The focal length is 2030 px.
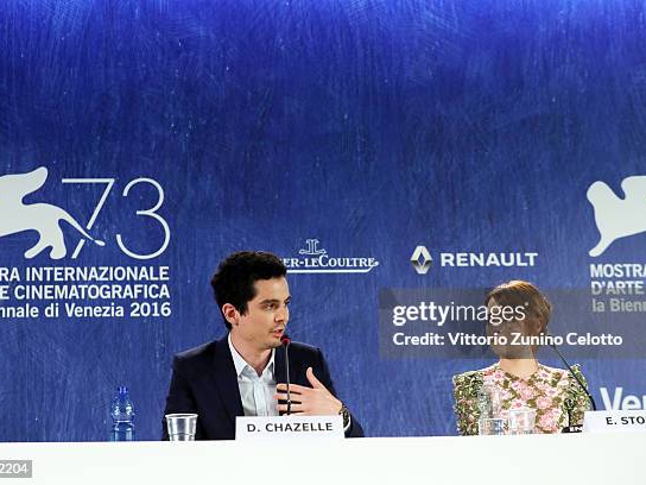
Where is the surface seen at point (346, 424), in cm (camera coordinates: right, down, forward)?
(8, 61, 681)

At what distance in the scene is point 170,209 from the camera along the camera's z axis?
7.58m

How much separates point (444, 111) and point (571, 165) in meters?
0.52

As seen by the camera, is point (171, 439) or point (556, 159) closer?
point (171, 439)

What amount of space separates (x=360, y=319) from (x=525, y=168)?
845 millimetres

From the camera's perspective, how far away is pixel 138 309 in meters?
7.55

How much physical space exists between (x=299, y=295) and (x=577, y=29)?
4.86 ft

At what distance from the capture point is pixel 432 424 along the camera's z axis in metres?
7.51

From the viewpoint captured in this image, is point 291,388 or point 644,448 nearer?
point 644,448

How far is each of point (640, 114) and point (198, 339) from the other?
1872 mm

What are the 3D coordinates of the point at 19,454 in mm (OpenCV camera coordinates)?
(-555, 388, 3714)

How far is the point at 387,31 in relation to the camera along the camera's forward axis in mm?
7747

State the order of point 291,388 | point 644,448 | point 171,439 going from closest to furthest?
point 644,448
point 171,439
point 291,388

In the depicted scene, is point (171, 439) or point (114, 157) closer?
point (171, 439)

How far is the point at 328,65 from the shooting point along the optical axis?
25.3ft

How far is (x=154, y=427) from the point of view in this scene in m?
7.44

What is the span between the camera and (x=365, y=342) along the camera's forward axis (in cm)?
756

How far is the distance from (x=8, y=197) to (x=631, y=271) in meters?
2.34

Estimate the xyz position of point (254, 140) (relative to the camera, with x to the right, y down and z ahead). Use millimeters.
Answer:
(-256, -380, 7608)

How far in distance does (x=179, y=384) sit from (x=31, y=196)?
1.07 meters

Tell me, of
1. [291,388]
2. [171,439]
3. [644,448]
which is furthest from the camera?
[291,388]

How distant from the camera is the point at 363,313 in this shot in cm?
758

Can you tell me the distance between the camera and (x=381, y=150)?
7.63m
